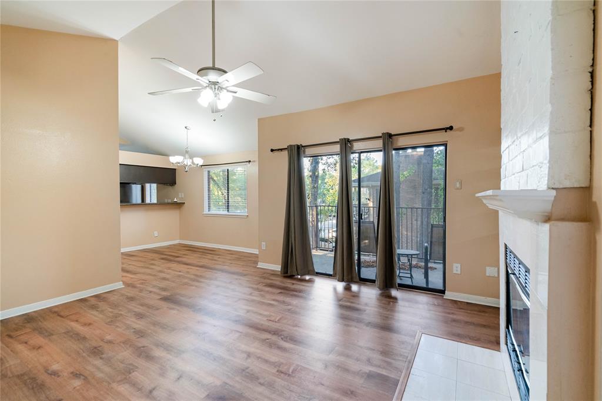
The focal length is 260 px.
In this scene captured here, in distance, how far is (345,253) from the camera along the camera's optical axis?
3.78 meters

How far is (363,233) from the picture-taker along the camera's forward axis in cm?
390

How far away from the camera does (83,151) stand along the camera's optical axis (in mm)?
3303

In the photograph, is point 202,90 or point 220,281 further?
point 220,281

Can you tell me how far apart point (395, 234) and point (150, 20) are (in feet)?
13.1

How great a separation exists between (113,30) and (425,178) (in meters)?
4.33

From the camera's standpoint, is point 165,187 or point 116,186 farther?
point 165,187

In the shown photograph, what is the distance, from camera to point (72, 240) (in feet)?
10.5

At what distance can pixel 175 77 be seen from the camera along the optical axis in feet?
13.0

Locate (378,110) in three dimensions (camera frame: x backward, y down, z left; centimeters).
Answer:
(-364, -126, -108)

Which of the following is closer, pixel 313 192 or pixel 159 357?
pixel 159 357

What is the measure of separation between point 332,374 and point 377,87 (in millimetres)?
3265

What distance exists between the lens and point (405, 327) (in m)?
2.56

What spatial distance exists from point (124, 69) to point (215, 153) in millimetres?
2703

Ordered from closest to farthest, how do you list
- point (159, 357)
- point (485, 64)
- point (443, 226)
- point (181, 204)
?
point (159, 357)
point (485, 64)
point (443, 226)
point (181, 204)

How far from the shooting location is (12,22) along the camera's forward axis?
2.72 meters

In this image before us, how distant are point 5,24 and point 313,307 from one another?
14.6 ft

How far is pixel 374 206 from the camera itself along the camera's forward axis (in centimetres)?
379

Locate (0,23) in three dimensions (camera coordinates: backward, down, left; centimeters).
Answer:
(-270, -182, 310)

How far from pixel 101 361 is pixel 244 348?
1072mm

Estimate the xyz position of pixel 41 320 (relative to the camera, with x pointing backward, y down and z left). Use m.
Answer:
(-2.72, 1.24, 2.69)

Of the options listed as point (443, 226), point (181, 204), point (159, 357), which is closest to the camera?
point (159, 357)

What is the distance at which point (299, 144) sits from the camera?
166 inches
